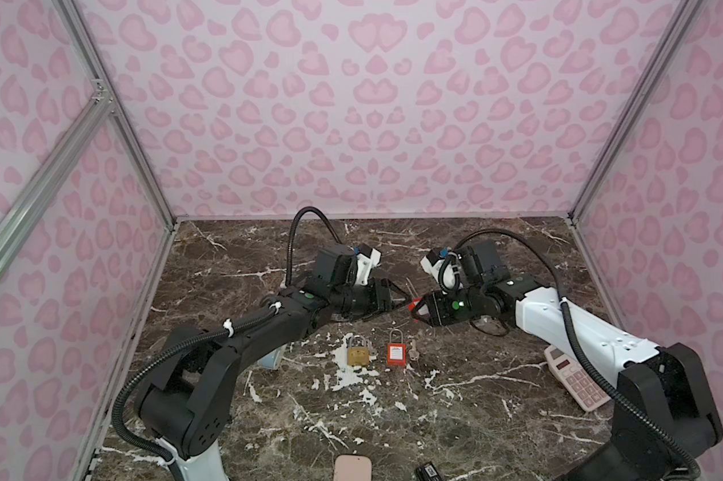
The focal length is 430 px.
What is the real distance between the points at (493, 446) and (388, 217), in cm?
65.7
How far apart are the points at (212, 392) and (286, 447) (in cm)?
42.9
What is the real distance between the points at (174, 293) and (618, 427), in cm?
95.4
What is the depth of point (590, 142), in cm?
108.4
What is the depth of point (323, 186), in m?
1.190
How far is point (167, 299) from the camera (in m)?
1.064
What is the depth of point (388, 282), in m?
0.802
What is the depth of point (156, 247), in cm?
122.7
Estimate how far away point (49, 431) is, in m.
0.794
